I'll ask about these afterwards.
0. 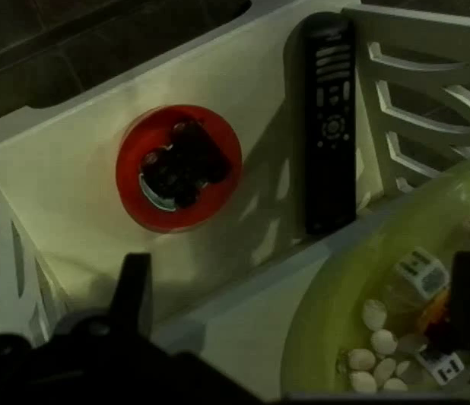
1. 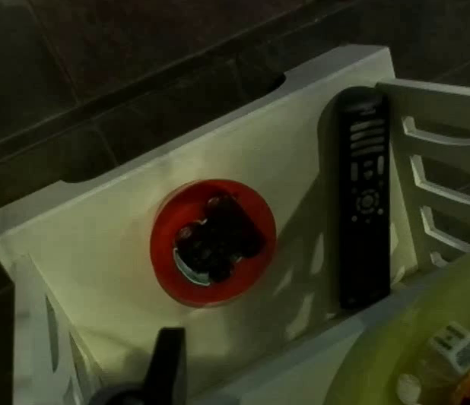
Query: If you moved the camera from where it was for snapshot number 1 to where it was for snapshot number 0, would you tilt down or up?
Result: down
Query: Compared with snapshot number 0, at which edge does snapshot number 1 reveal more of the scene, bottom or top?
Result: top
